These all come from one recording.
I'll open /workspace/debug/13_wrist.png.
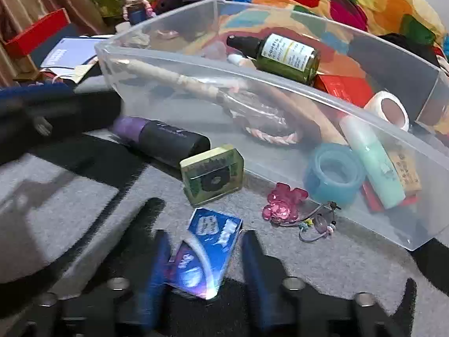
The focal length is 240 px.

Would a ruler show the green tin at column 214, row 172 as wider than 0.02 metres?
Yes
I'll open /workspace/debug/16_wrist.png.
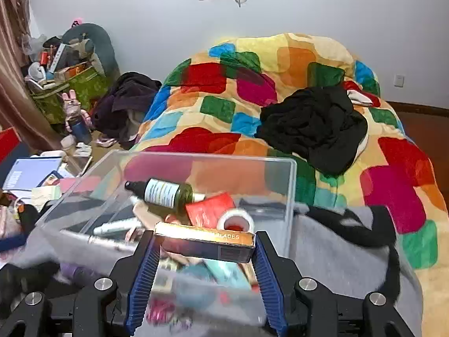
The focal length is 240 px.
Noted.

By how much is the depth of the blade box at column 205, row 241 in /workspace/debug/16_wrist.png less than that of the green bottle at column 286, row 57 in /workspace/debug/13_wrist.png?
0.073 metres
